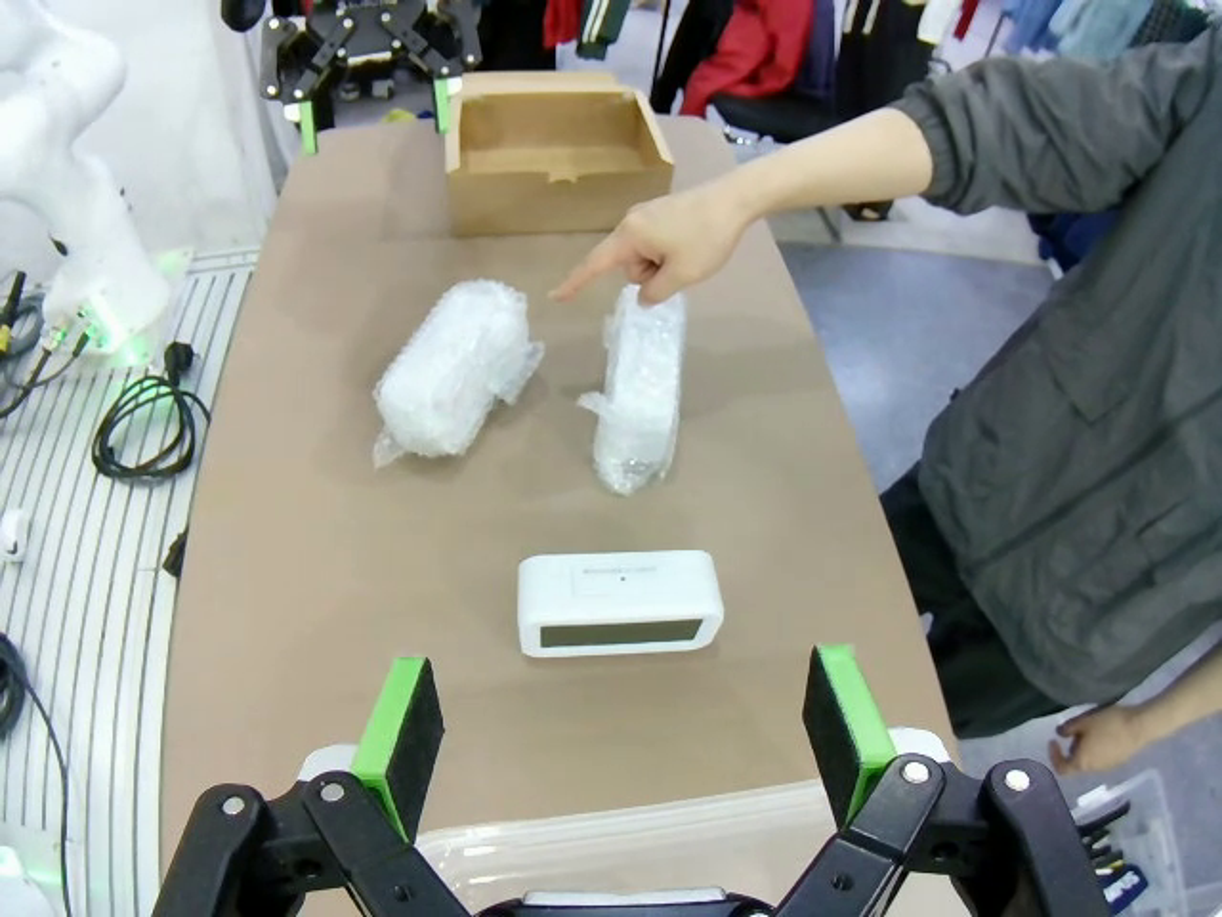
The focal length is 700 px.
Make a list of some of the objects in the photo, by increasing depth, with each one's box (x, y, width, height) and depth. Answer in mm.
- clear plastic bin: [416, 781, 550, 136]; 423 mm
- white digital clock: [517, 550, 207, 107]; 442 mm
- bubble wrapped package: [579, 287, 106, 208]; 523 mm
- bubble wrapped package: [374, 281, 170, 187]; 541 mm
- cardboard box: [445, 73, 229, 164]; 838 mm
- red jacket: [680, 0, 135, 117]; 1984 mm

